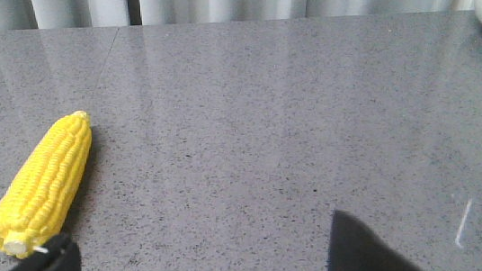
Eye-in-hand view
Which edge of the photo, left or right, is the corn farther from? Right.
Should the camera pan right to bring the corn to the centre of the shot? No.
